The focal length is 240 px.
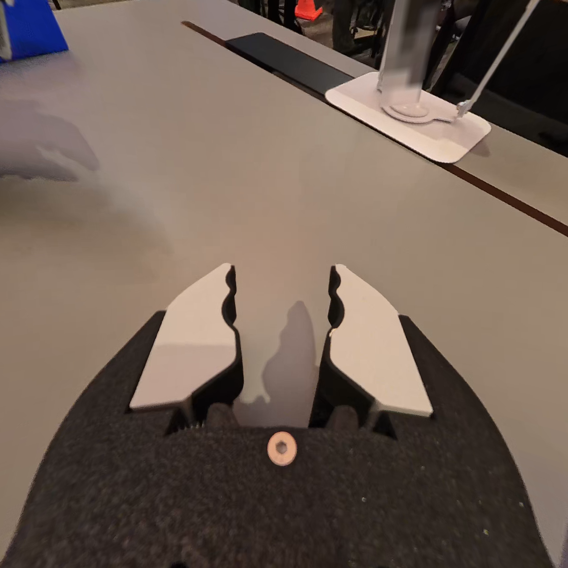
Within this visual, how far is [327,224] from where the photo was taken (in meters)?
0.250

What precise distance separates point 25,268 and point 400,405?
28.4cm

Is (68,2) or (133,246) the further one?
(68,2)

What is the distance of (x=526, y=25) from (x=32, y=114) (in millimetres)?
1122

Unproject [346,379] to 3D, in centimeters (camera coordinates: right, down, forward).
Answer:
(1.8, 2.7, 6.7)

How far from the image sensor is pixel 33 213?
226mm

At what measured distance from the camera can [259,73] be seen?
40.1cm

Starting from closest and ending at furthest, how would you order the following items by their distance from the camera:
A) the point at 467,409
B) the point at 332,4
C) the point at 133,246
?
the point at 467,409
the point at 133,246
the point at 332,4

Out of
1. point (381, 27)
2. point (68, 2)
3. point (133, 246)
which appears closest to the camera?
point (133, 246)

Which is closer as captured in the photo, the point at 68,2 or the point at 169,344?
the point at 169,344

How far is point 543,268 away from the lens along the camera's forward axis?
24.2 centimetres

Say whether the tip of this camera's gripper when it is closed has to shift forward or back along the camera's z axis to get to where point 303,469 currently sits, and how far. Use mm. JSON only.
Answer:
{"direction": "back", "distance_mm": 97}

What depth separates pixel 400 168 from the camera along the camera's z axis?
30.4 cm

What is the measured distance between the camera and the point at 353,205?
0.266m

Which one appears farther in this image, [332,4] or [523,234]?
[332,4]

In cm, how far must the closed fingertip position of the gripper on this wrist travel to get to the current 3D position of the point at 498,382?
19.0

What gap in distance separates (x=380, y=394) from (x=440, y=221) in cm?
26.7

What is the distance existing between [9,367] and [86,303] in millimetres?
58

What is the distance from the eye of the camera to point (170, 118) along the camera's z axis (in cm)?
31.8

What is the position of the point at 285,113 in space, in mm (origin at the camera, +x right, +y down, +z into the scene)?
(3, -249, 347)

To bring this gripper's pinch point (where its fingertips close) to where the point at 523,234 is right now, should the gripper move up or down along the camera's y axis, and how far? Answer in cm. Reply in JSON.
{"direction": "up", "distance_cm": 4.5}

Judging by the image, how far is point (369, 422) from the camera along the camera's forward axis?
0.065 m

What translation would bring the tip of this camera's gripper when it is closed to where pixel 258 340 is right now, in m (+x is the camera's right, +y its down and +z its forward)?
(-0.020, 0.054, 0.041)

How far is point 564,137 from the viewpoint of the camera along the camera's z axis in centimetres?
70.7

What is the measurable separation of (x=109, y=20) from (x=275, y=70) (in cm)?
34.6

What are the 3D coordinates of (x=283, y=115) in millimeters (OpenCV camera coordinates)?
(-1, -244, 344)

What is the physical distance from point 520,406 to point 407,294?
0.360 feet
